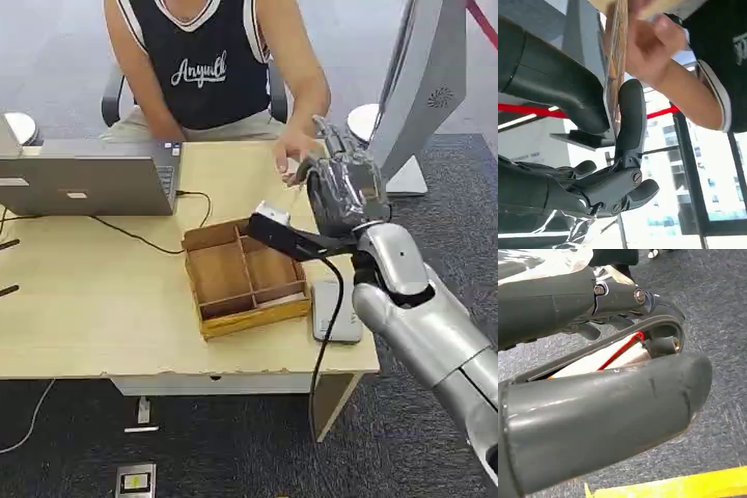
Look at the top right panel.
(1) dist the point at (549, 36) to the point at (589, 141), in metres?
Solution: 1.14
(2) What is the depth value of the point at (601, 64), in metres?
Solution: 1.45
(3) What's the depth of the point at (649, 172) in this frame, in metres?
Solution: 3.70
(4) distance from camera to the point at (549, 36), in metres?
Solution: 1.86
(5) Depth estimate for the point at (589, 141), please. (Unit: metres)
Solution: 1.20
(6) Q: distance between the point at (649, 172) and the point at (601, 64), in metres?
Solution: 2.61
